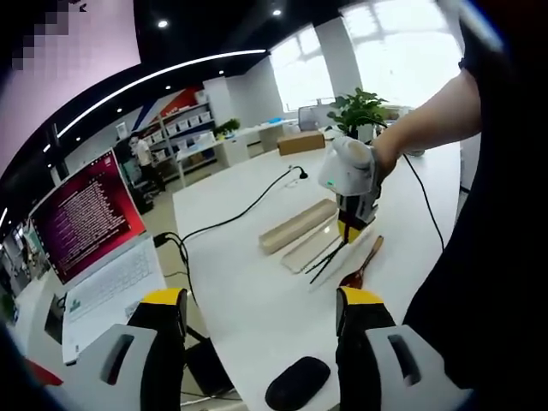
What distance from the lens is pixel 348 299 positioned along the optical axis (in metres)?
0.08

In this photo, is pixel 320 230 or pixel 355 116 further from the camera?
pixel 355 116

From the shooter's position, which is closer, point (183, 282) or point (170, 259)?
point (183, 282)

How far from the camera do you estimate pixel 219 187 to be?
89.6 centimetres

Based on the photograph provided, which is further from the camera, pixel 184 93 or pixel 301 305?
pixel 184 93

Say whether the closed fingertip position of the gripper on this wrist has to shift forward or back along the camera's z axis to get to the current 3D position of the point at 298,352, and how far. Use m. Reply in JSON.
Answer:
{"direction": "forward", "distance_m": 0.084}

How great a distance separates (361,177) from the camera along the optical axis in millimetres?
197

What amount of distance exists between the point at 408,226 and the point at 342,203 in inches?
9.34

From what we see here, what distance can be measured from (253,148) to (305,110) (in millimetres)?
2490

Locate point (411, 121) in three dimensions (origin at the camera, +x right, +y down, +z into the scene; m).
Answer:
(0.217, -0.130, 0.185)

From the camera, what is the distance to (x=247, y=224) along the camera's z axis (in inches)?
21.50

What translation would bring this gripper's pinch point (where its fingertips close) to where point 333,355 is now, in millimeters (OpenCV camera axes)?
(100, 171, 63)

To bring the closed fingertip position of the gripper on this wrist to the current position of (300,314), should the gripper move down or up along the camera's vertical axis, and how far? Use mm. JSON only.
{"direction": "down", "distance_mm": 135}

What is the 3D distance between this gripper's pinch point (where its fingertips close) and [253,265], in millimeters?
288

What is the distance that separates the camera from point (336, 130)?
1.01 meters

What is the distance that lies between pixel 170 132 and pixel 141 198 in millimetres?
2293

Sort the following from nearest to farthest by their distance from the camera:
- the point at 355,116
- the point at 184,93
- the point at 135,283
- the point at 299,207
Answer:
the point at 135,283 → the point at 299,207 → the point at 355,116 → the point at 184,93

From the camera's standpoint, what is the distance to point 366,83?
1.97 metres

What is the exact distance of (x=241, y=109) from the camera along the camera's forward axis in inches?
207.33

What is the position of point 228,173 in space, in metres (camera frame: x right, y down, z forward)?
(-0.242, -0.202, 1.060)

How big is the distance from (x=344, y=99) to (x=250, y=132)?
2495 mm

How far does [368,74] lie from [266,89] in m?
3.18

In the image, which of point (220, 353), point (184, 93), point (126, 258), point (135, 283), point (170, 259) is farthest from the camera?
point (184, 93)

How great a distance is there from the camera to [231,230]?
0.54m

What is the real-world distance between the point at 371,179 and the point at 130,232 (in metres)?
0.49

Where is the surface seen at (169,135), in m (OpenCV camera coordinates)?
(-2.948, -2.114, 4.497)

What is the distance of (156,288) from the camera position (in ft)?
0.77
